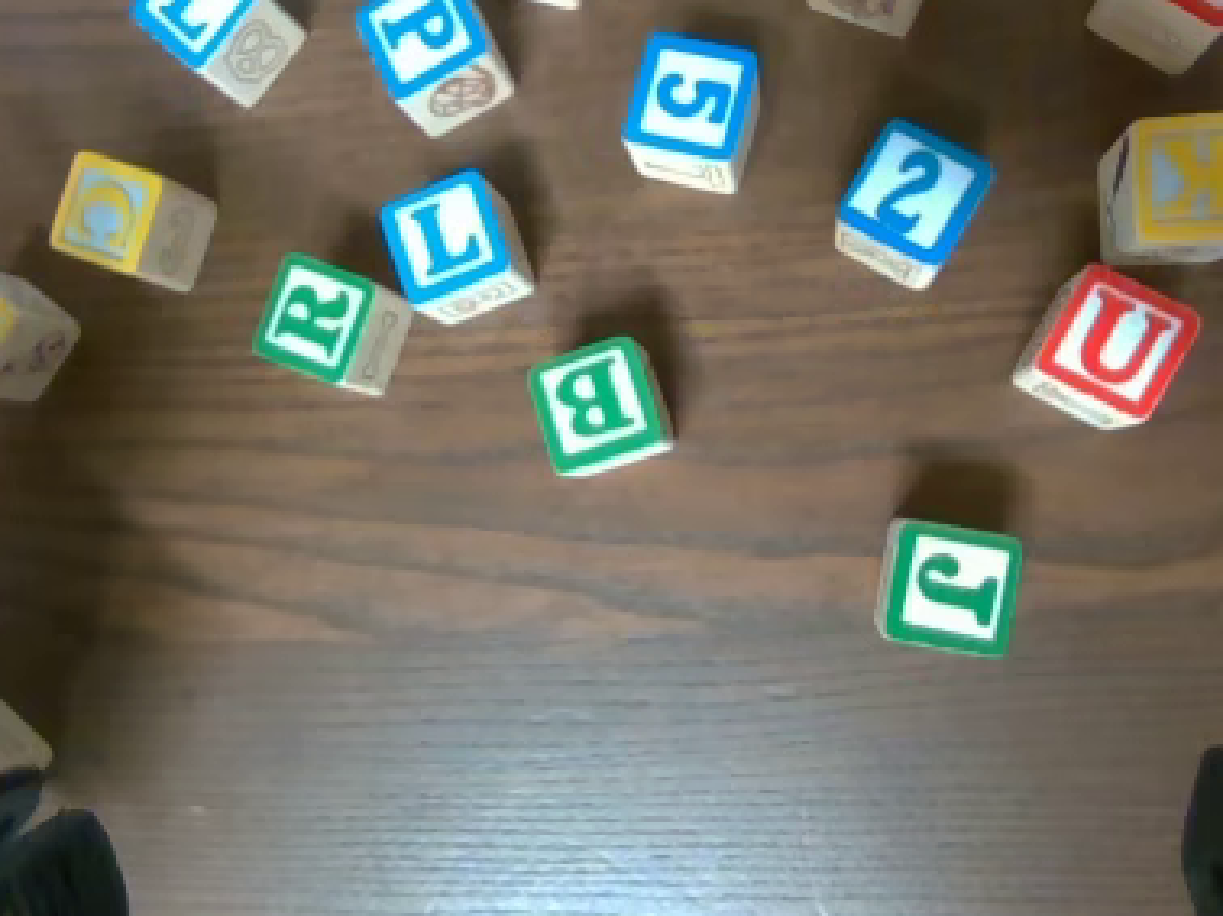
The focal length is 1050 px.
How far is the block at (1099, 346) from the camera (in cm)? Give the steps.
Real size ≈ 3.2 cm
Edges: (1047, 321), (1169, 381)
Apparent size = sqrt((1169 - 1047)^2 + (381 - 321)^2) = 136 px
Depth = focal length * real size / apparent size = 1050 * 3.2 / 136 = 24.7 cm
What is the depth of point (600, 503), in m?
0.306
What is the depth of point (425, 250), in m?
0.284
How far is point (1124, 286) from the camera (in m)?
0.254
